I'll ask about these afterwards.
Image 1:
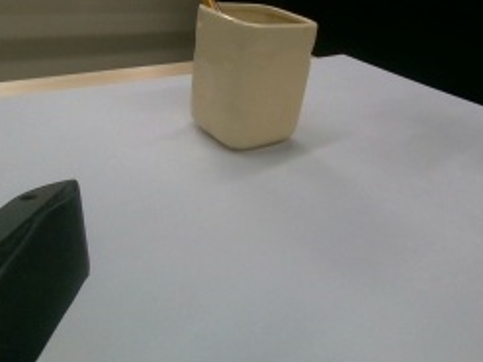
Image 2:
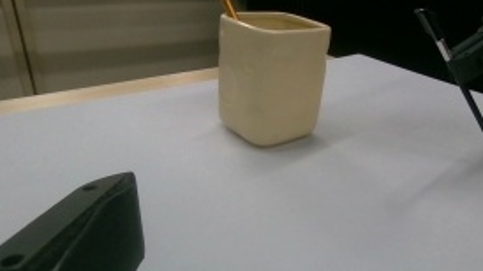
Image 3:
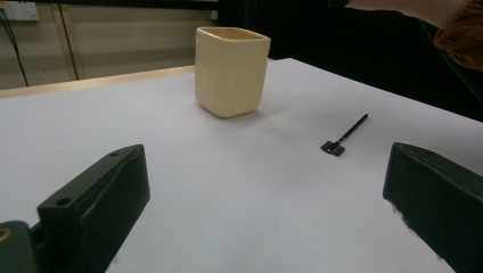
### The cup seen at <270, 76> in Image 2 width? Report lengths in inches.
3.9

